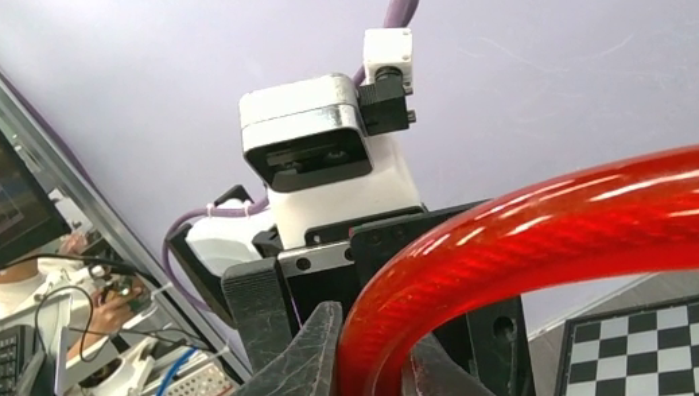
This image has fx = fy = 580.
Which of the point at (16, 226) and the point at (226, 218) is the camera farther from? Answer in a sentence.
In terms of distance to the camera, between the point at (16, 226) and the point at (226, 218) the larger belongs to the point at (16, 226).
need distance the point at (480, 372) to the point at (652, 278)
I need it in m. Reply in plain English.
Straight-line distance, the point at (480, 372) to the point at (652, 278): 0.697 metres.
So which is further, the point at (480, 372) or the point at (139, 154)? Answer in a sentence.
Given the point at (480, 372) and the point at (139, 154), the farther one from the lens is the point at (139, 154).
